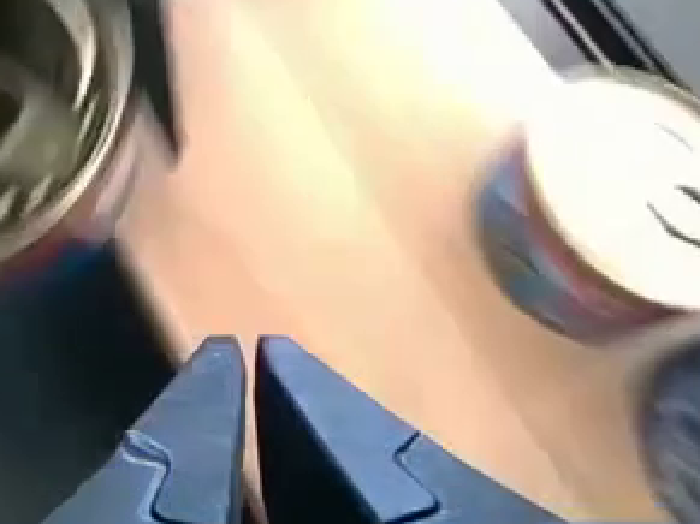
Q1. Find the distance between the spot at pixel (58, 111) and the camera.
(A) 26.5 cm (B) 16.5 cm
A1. (B)

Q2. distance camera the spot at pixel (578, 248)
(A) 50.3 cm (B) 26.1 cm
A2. (B)

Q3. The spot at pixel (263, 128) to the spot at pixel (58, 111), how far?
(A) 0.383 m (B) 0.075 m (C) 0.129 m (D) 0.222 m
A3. (C)

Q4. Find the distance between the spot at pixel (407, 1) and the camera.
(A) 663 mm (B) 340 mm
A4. (B)

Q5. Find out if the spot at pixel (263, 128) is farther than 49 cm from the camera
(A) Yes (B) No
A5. (B)

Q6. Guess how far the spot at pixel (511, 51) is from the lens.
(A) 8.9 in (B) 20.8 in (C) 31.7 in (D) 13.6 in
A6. (D)

